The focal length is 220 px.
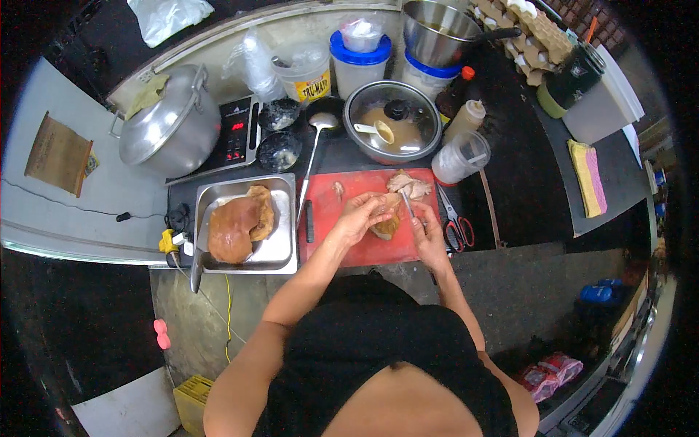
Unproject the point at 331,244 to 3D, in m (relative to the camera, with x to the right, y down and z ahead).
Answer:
(-0.018, 0.033, 0.382)

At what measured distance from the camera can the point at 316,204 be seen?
0.612 meters

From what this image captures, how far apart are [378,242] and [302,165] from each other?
0.293 meters

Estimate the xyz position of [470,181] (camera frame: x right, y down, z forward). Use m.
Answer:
(0.404, -0.137, 0.613)

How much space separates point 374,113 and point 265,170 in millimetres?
399

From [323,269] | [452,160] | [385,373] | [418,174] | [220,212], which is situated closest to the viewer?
[385,373]

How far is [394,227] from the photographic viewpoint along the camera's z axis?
580 millimetres

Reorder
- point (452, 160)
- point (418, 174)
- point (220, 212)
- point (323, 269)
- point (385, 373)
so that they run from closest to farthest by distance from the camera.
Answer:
1. point (385, 373)
2. point (323, 269)
3. point (452, 160)
4. point (220, 212)
5. point (418, 174)

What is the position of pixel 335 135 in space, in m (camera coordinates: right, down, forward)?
(-0.021, -0.272, 0.646)

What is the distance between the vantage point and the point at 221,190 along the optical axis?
0.623 m

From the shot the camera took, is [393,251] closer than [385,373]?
No

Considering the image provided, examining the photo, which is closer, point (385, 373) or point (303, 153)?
point (385, 373)

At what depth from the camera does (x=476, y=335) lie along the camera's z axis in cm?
33.6

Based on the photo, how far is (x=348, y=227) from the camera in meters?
0.384

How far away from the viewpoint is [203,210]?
0.605 meters

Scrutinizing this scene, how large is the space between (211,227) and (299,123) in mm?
392

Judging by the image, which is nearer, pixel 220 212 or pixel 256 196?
pixel 220 212

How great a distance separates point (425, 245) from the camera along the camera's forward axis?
1.226 ft

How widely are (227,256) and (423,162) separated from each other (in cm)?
60.5

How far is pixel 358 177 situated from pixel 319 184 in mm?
111

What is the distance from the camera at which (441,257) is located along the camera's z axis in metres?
0.367

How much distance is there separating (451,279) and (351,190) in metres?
0.362

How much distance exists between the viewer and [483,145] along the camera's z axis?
1.495 ft
